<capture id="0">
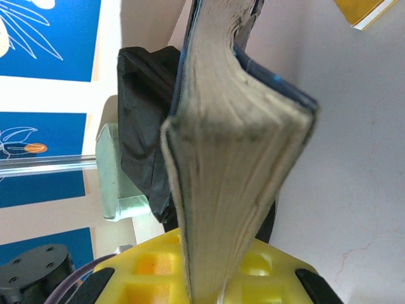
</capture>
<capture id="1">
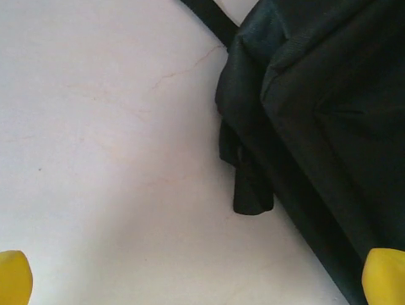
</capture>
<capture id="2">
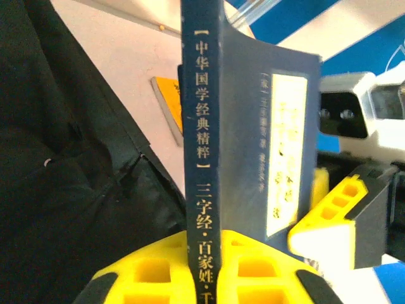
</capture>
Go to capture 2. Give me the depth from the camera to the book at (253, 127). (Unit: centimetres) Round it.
12
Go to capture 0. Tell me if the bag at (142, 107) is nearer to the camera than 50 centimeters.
Yes
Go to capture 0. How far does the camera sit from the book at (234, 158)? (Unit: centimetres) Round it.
5
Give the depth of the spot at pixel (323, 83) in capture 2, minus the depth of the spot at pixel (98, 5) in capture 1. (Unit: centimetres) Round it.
-3
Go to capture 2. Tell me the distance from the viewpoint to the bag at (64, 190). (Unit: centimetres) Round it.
21
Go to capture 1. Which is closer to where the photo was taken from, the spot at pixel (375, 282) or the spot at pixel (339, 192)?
spot at pixel (375, 282)
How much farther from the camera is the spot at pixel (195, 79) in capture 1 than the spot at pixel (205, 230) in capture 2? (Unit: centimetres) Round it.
18
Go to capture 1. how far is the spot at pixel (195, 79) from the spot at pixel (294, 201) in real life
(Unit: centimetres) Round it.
11
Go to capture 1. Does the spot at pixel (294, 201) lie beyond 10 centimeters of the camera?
Yes
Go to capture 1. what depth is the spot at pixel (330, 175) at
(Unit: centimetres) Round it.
21
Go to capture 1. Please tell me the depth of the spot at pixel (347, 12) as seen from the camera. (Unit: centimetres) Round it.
20
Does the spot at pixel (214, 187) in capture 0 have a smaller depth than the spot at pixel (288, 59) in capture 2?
Yes
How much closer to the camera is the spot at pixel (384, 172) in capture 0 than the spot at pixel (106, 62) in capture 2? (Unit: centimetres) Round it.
22
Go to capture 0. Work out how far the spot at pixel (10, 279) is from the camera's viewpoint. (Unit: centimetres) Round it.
21
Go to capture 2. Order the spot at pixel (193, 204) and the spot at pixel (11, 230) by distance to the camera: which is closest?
spot at pixel (193, 204)
